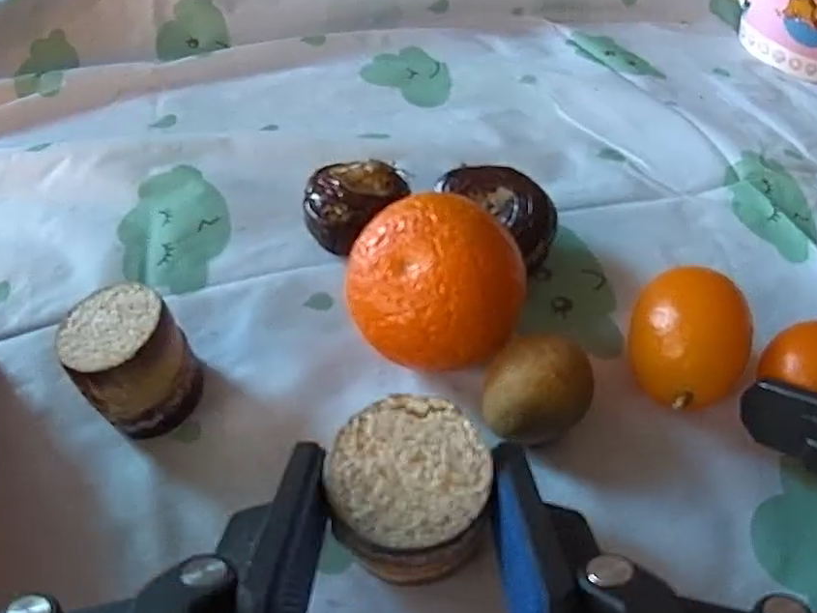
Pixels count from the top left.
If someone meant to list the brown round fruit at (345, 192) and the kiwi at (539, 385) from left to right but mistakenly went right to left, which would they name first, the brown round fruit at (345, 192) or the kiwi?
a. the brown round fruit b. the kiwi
b
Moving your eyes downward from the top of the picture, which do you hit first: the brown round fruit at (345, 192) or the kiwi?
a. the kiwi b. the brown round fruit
b
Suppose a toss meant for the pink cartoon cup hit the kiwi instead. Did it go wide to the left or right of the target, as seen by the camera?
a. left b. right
a
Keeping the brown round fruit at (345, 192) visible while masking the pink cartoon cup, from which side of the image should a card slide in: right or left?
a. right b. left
a
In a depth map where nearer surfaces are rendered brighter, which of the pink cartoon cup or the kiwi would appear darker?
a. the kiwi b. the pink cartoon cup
b
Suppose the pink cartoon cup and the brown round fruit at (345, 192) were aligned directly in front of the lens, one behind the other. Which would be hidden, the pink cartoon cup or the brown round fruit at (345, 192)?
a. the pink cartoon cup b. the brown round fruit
a
